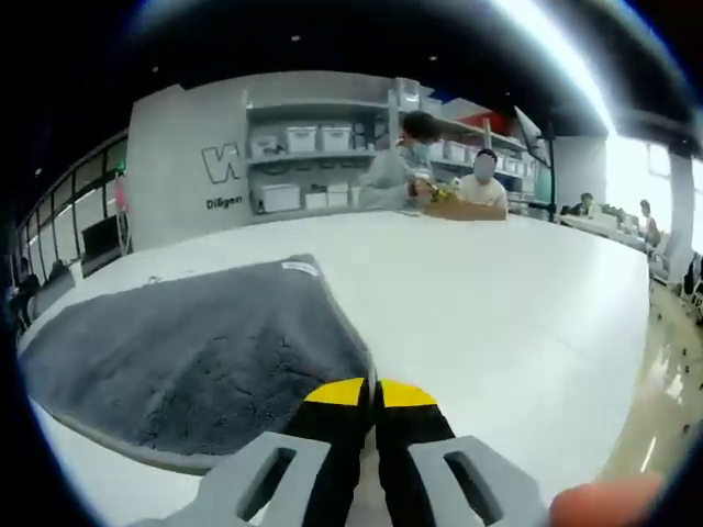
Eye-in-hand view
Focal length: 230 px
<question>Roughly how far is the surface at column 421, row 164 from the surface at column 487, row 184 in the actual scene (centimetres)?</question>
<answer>92 cm</answer>
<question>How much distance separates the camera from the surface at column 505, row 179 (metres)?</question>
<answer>3.38 m</answer>
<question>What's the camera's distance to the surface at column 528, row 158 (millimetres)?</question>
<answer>3179 mm</answer>
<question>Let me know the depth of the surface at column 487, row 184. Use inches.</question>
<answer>69 in</answer>
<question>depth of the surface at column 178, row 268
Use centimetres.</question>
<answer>40 cm</answer>
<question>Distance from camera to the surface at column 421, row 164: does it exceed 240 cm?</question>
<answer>no</answer>
